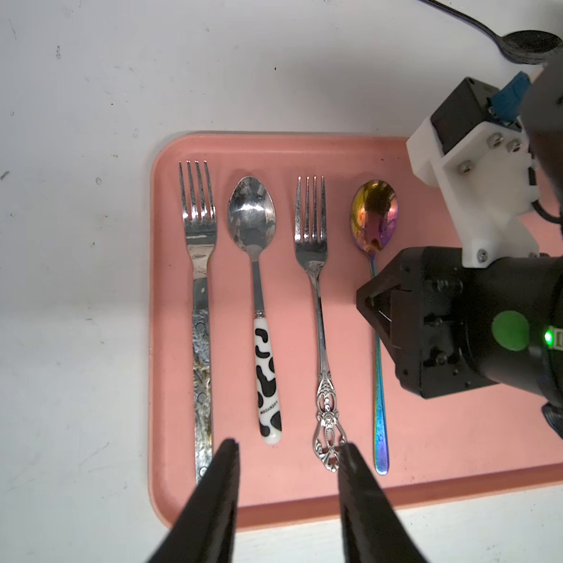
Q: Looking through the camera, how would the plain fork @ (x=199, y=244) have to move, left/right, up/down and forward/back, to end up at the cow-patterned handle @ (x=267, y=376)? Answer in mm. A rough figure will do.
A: 53 millimetres to the right / 89 millimetres down / 18 millimetres back
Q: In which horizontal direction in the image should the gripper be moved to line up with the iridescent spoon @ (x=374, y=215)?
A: right
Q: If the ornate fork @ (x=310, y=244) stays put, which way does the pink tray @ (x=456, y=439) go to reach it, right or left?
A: left
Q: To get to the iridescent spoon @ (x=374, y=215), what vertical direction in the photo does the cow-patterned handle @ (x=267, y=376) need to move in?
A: up
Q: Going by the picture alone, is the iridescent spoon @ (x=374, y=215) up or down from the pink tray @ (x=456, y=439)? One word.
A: up
